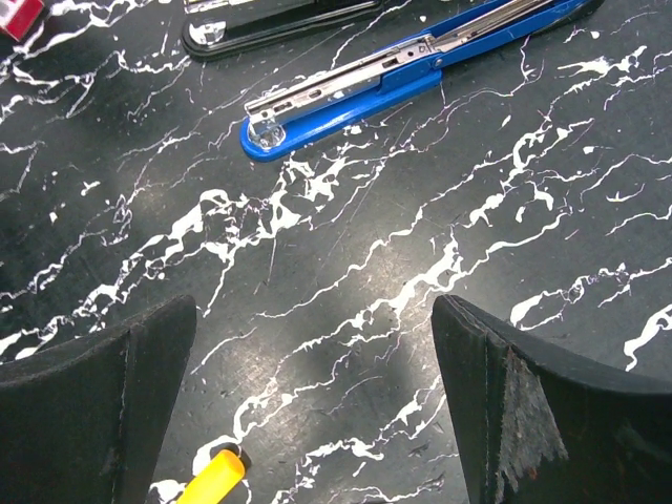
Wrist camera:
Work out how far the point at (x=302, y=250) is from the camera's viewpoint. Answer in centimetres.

~28.8 cm.

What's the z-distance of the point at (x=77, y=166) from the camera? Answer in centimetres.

~31.1 cm.

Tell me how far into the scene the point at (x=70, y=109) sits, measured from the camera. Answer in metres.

~0.320 m.

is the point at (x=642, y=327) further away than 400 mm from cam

Nope.

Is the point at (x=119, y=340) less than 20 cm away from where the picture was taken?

Yep.

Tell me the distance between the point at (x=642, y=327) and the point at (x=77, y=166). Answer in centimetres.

~41.4 cm.

